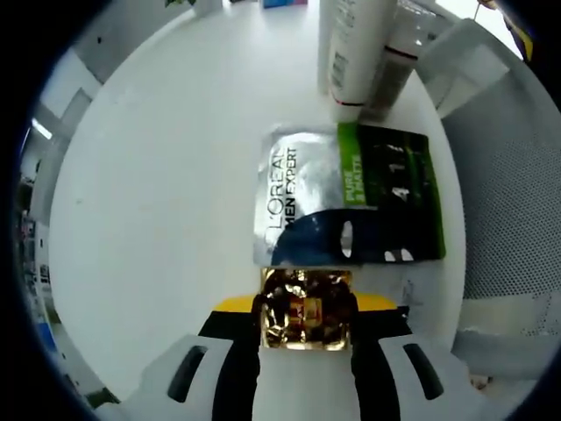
Distance from point (272, 306) to the white table at (158, 193)? (in cm)
15.0 centimetres
Next: point (242, 115) or point (288, 296), which is closer to the camera?
Point (288, 296)
Tell me the distance from the viewpoint to the white table at (158, 193). (in cm)
14.4 centimetres
How far does point (360, 303) lie from the point of view of this shot? (in cm)
8.8 centimetres
